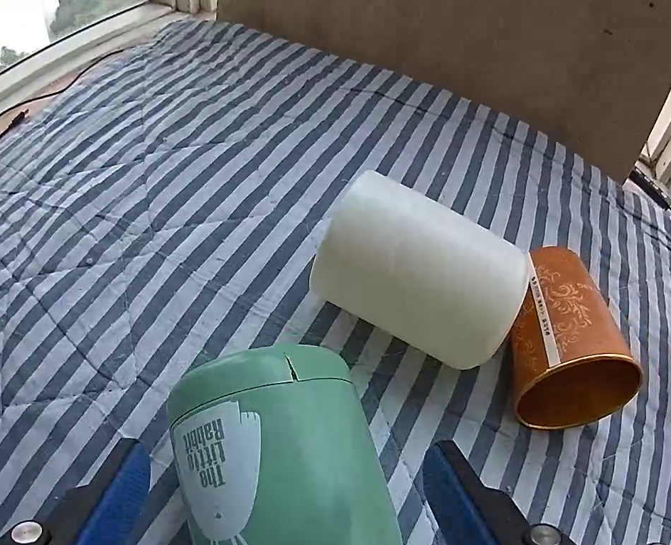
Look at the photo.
**Question:** Any idea how far point x=598, y=445 is from point x=152, y=236? [millimetres]
**Answer:** 311 millimeters.

**Question:** Is point x=82, y=119 further away from the camera than point x=409, y=282?
**Answer:** Yes.

**Question:** So which is further, point x=17, y=336 or point x=544, y=185?
**Answer:** Point x=544, y=185.

**Question:** 300 millimeters — is point x=598, y=445 closer than that to the camera?
**Answer:** Yes.

**Question:** Of the two, point x=321, y=20 and point x=152, y=236, which is closest to the camera?
**Answer:** Point x=152, y=236.

